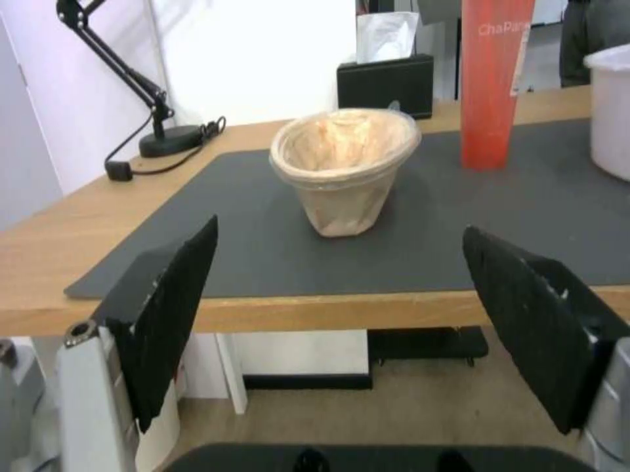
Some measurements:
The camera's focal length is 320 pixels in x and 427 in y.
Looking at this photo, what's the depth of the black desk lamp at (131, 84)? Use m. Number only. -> 0.701
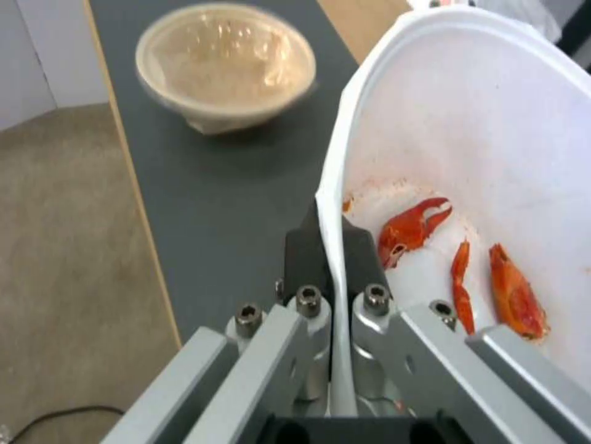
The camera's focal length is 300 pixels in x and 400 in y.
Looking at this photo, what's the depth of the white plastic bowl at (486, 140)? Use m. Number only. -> 0.193
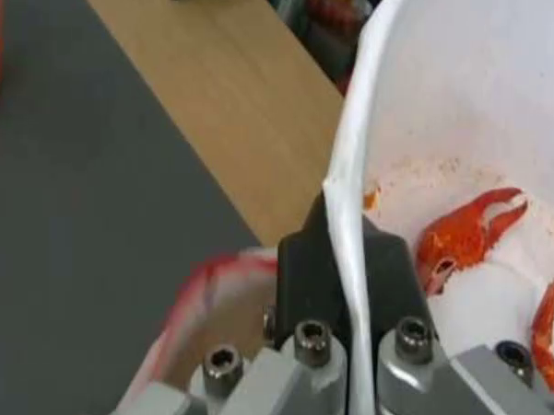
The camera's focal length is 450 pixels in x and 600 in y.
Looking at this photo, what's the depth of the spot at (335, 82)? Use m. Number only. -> 0.995
